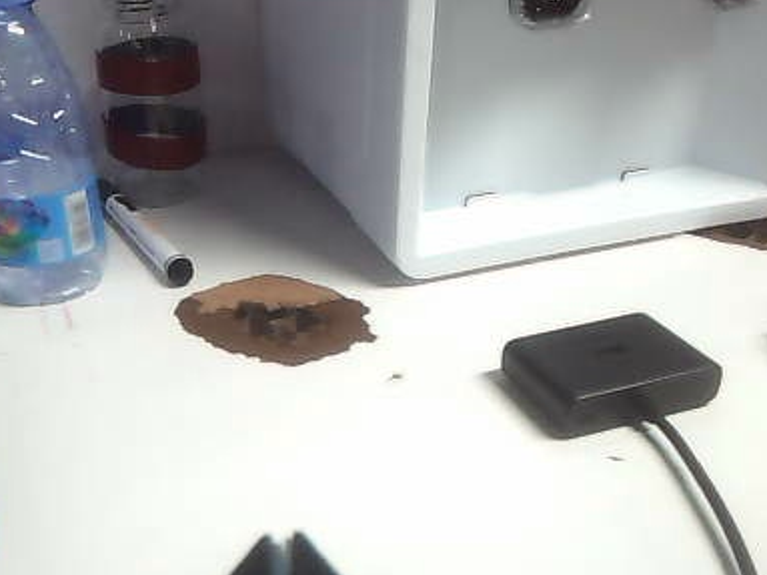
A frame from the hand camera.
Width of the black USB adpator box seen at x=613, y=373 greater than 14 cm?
No
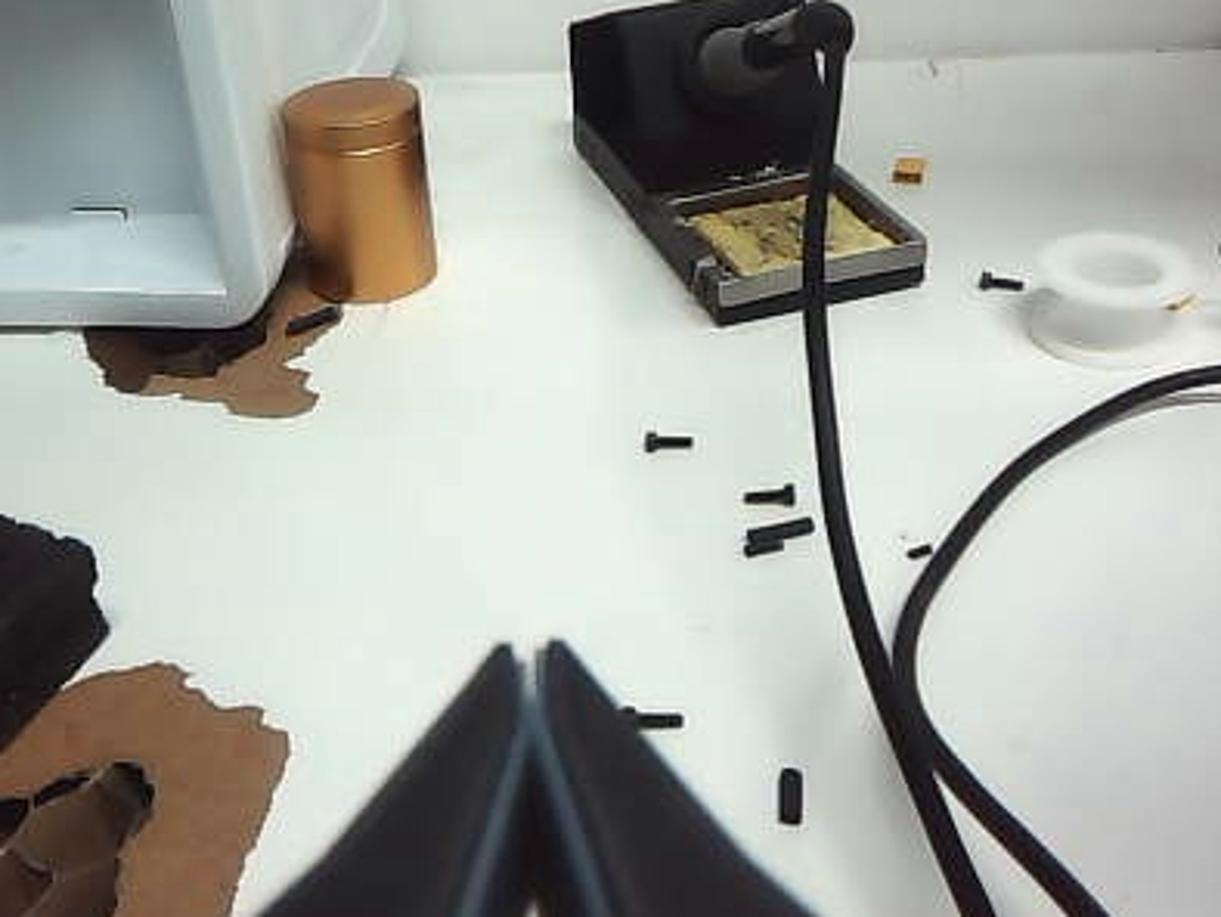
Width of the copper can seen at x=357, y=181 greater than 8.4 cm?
No
